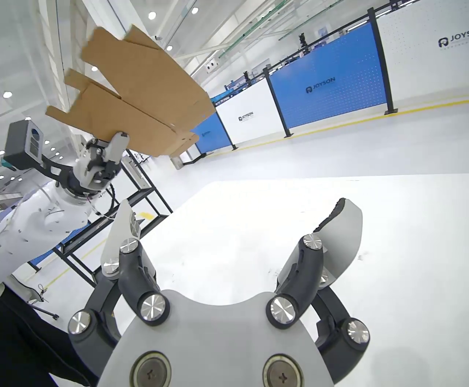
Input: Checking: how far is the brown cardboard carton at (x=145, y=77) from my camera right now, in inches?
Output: Looks like 8.2 inches.
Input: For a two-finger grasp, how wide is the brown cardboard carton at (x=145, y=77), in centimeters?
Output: Somewhere near 7.7 centimeters.
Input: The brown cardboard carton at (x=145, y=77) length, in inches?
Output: It comes to about 6.7 inches.
